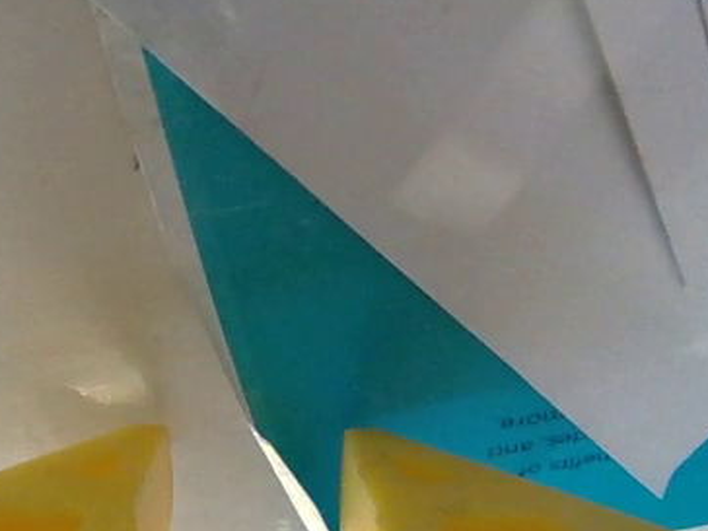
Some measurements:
Tell me how far into the scene the spot at x=230, y=146 sits, measured from the camera. Tell me briefly.
6.9 cm, roughly.
How far is the spot at x=111, y=438 from where the picture was taken? Tell me briefly.
8.4 cm or so.
What's the distance between the spot at x=115, y=69 and the spot at x=358, y=104? Tell me briefly.
About 2.2 cm apart.
In the actual world, the spot at x=230, y=146 is how far from the spot at x=32, y=337? Answer in a sentence.
It comes to 3.1 cm.
